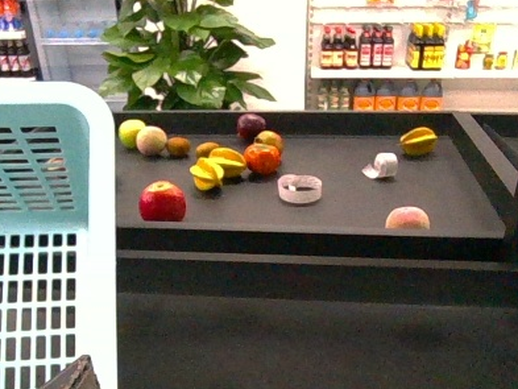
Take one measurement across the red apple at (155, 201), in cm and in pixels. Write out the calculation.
Physical span ~ 9.3 cm
Opposite edges: (139, 201), (185, 201)
Span in the image = 185 - 139 = 46 px
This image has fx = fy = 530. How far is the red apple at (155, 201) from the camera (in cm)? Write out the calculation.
Depth = focal length * physical span / span in the image = 530 * 9.3 / 46 = 107.2 cm
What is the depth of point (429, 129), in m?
1.396
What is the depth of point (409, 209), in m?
1.006
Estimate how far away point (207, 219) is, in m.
1.107
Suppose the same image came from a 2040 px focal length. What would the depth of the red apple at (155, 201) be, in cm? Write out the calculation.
Depth = focal length * physical span / span in the image = 2040 * 9.3 / 46 = 412.4 cm
